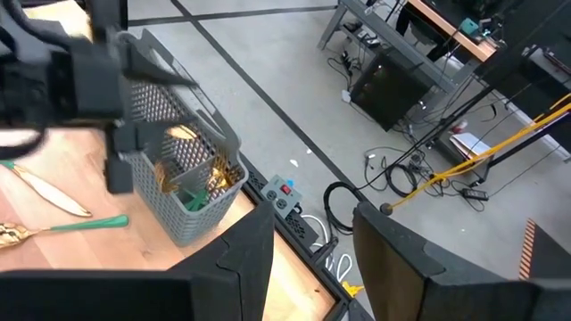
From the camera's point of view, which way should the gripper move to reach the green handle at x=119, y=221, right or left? left
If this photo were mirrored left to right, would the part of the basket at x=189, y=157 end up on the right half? yes
